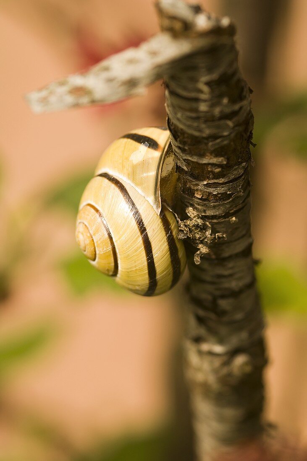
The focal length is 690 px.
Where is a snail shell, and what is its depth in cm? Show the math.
Pixel: (134, 213)
Endpoints: (132, 132), (135, 292)
Size in pixels = √((135 − 132)² + (292 − 132)²) = 160 px
Actual size ≈ 2.1 cm
Depth = focal length × actual size ÷ size in pixels = 690 × 2.1 ÷ 160 = 9.1 cm
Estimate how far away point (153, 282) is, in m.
0.091
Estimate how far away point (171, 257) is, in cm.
8.9
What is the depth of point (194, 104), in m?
0.070
